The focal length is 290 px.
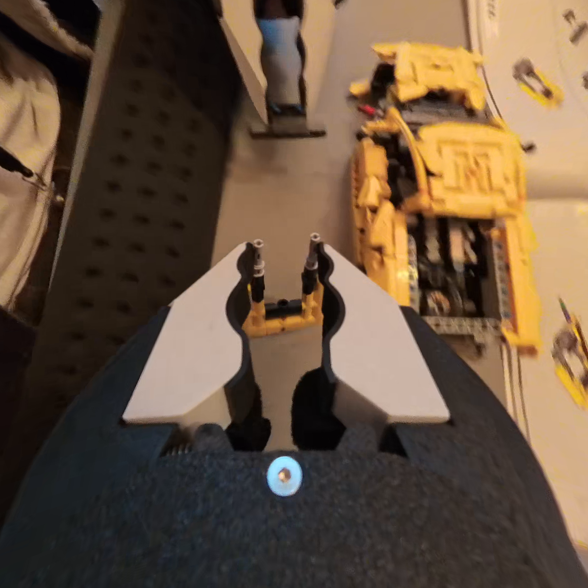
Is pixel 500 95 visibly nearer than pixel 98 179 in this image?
No

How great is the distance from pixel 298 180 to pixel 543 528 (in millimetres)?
240

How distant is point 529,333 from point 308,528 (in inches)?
8.35

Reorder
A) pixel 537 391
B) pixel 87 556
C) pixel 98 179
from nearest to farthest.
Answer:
pixel 87 556
pixel 98 179
pixel 537 391

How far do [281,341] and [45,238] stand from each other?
22.2cm

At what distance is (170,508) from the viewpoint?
0.048 m

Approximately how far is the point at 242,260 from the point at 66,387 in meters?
0.156

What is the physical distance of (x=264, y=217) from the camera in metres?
0.238

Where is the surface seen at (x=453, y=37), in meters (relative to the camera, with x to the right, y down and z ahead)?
(0.157, -0.254, 0.273)

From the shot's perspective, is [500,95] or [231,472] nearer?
[231,472]

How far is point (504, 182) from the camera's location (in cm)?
18.6

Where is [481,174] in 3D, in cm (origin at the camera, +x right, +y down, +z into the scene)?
(11.9, -7.7, 18.3)

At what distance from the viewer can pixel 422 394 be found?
6.9 centimetres

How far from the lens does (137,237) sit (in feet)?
0.666

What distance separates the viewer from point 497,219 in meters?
0.202

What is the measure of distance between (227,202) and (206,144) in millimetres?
47

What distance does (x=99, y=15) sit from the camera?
26.4 cm

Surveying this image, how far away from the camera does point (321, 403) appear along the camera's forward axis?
0.725 feet

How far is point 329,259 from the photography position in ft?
0.394

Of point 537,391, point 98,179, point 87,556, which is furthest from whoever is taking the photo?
point 537,391

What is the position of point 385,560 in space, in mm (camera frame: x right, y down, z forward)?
(13, 37, 43)

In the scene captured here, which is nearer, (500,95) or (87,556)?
(87,556)

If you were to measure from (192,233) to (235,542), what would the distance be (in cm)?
20.0
